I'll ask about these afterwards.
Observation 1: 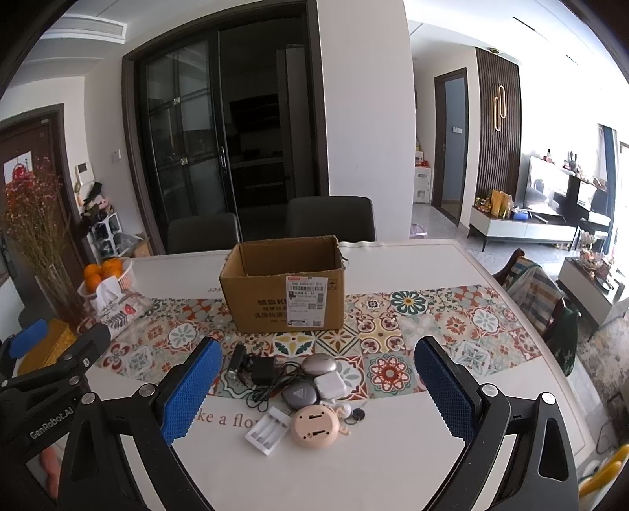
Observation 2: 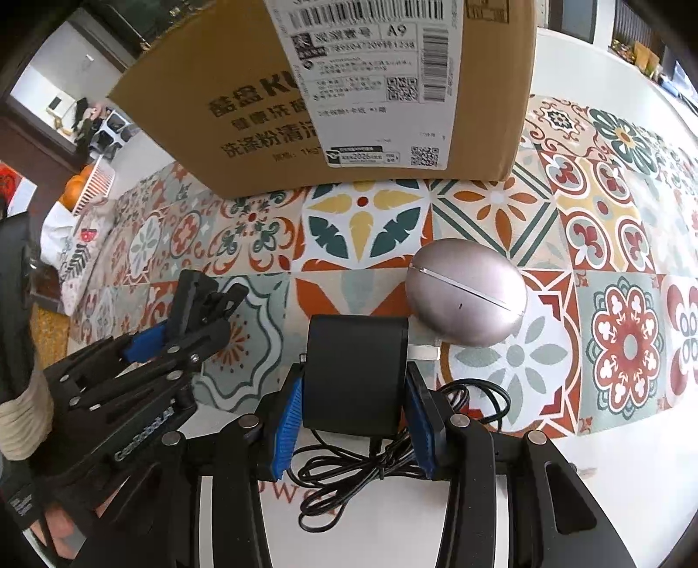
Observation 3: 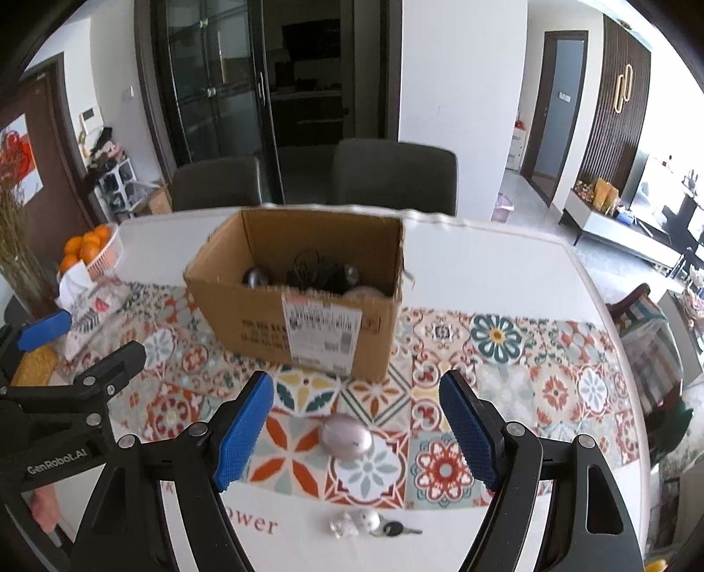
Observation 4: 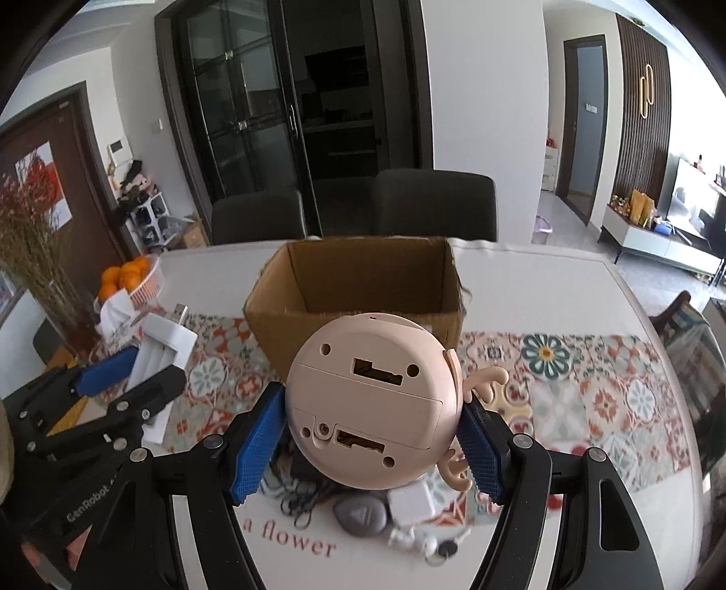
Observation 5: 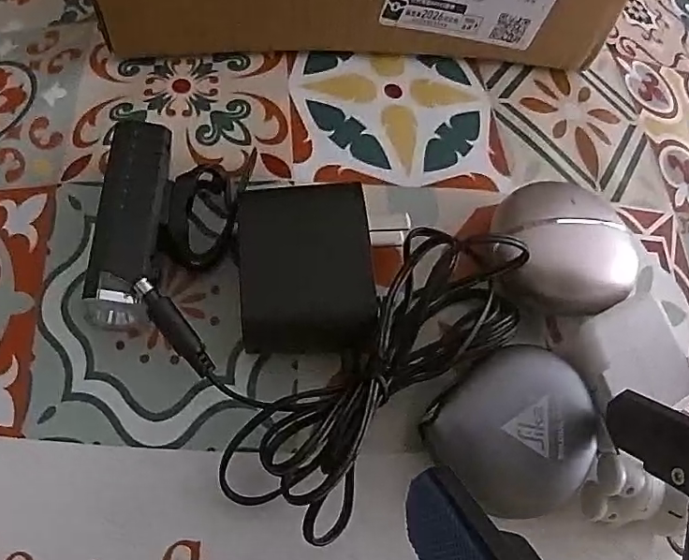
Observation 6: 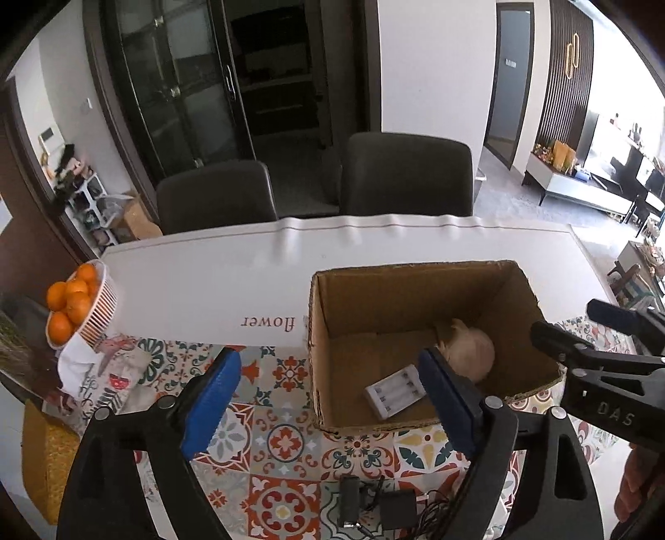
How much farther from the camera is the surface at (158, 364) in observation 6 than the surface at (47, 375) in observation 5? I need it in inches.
7.2 inches

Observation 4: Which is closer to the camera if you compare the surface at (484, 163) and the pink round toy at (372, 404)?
The pink round toy at (372, 404)

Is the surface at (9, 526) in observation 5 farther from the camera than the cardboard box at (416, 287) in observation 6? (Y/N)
N

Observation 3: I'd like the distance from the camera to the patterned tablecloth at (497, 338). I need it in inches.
14.9 inches

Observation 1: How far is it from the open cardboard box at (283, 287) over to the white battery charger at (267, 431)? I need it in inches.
10.1 inches

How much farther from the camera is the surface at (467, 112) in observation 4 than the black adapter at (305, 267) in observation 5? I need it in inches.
33.0 inches

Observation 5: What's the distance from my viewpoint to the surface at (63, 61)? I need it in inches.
9.1 inches

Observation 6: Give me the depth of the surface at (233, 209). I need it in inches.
23.1 inches

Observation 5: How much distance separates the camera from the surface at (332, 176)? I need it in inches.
8.7 inches

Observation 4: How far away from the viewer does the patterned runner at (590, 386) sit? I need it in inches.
12.5 inches

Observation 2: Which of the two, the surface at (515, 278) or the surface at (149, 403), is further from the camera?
The surface at (515, 278)

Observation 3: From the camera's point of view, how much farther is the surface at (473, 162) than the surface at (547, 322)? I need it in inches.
32.1 inches

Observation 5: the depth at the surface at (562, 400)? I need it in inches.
6.7 inches

